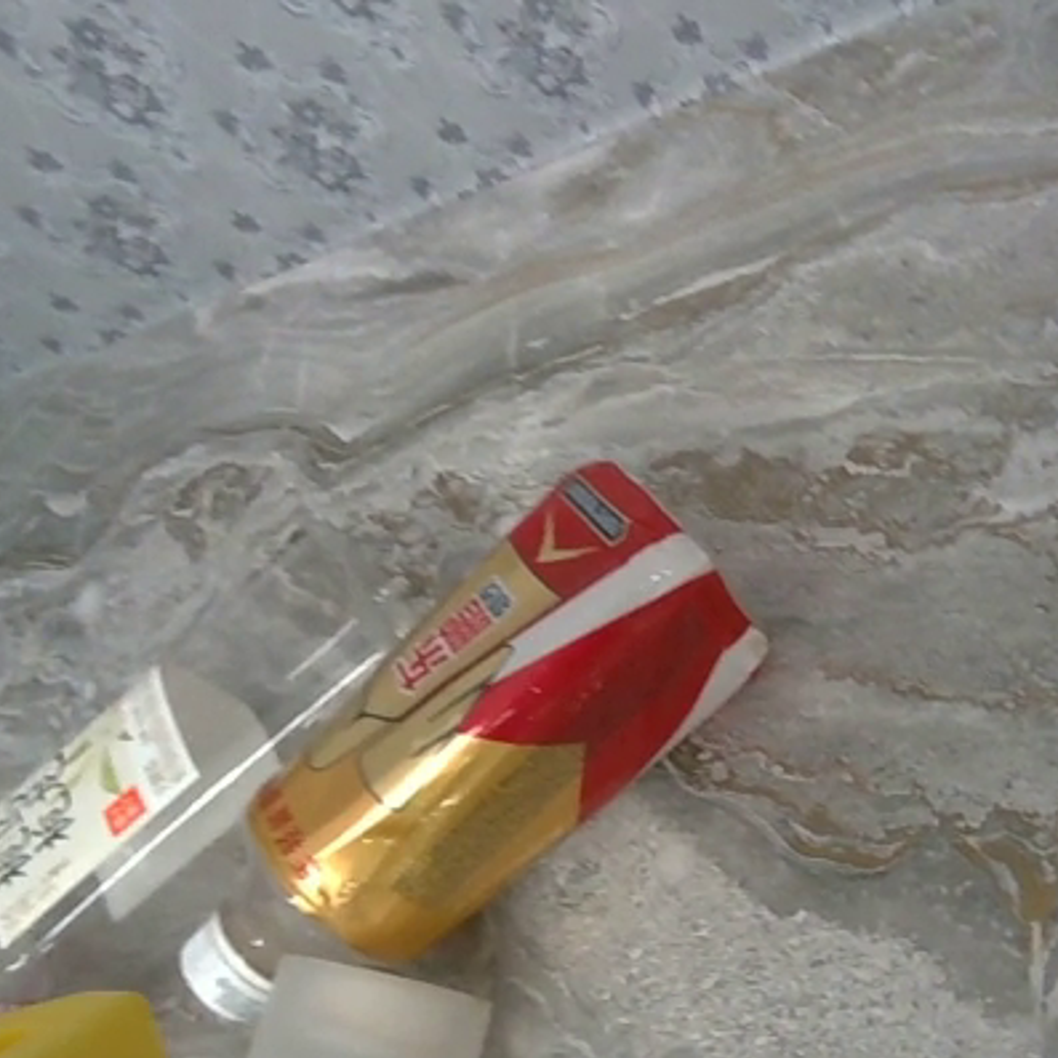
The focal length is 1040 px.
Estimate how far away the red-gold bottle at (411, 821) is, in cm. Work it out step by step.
Actual span ≈ 18.0 cm
Edges: (222, 1011), (691, 542)
Apparent span = √((691 − 222)² + (1011 − 542)²) = 663 px
Depth = focal length × actual span / apparent span = 1040 × 18.0 / 663 = 28.2 cm
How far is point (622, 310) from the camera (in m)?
0.403
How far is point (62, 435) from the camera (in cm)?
51.0
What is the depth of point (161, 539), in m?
0.444
